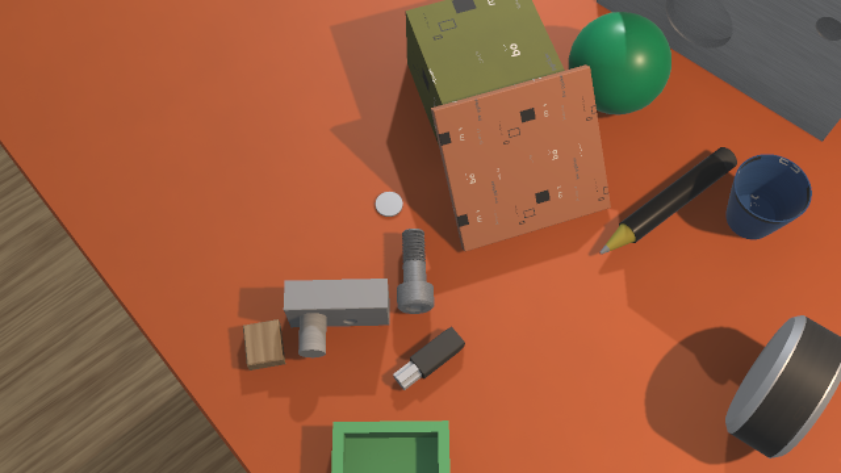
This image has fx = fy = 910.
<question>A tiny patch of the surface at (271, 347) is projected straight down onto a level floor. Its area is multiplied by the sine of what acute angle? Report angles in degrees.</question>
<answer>Approximately 90°.</answer>
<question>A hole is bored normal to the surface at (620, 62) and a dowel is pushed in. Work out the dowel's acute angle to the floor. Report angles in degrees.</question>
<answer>Approximately 55°.</answer>
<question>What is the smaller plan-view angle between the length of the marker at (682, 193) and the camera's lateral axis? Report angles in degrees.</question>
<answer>Approximately 38°.</answer>
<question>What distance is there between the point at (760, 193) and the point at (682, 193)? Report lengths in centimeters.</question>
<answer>Approximately 6 cm.</answer>
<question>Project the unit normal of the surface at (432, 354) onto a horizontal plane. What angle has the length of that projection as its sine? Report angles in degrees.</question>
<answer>Approximately 0°.</answer>
